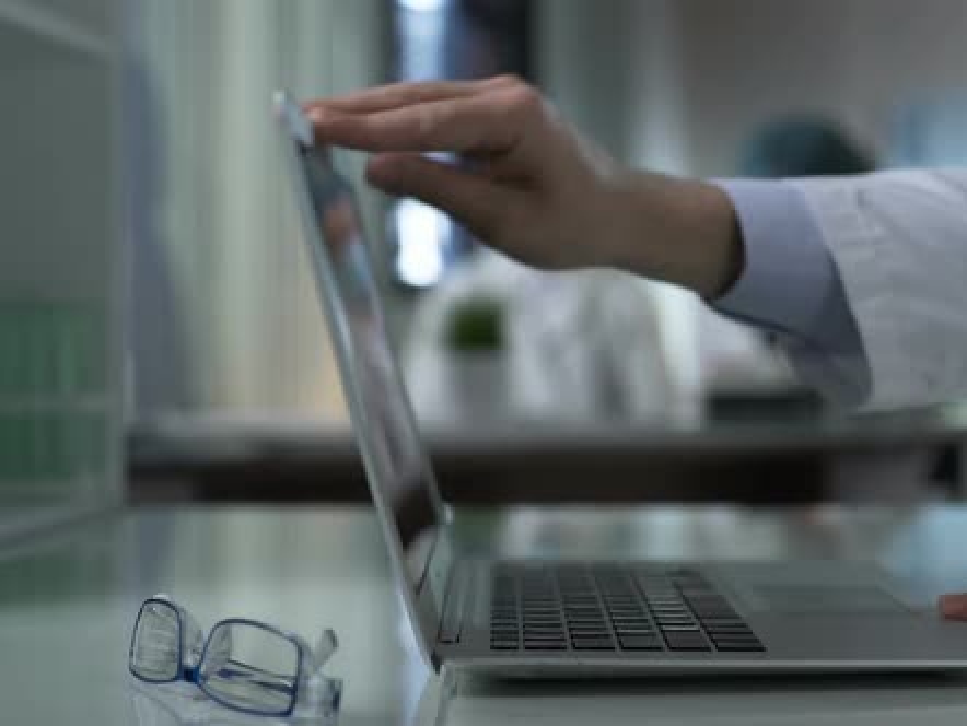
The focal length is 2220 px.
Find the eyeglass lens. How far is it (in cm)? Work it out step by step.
Location: (250, 668)
Edge pixels: (206, 646), (294, 689)
Size in the image = sqrt((294 - 206)^2 + (689 - 646)^2) = 98 px
Actual size: about 3.5 cm
Depth = focal length * actual size / size in the image = 2220 * 3.5 / 98 = 79.3 cm
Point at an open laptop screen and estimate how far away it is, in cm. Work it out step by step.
Location: (368, 359)
Edge pixels: (285, 101), (421, 591)
Size in the image = sqrt((421 - 285)^2 + (591 - 101)^2) = 509 px
Actual size: about 22.3 cm
Depth = focal length * actual size / size in the image = 2220 * 22.3 / 509 = 97.3 cm
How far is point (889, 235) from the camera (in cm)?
111.0
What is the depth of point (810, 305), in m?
1.145
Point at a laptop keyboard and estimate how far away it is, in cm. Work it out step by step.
Location: (611, 611)
Edge pixels: (491, 604), (751, 628)
Size in the image = sqrt((751 - 491)^2 + (628 - 604)^2) = 261 px
Actual size: about 10.6 cm
Depth = focal length * actual size / size in the image = 2220 * 10.6 / 261 = 90.2 cm
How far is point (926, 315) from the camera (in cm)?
111.9
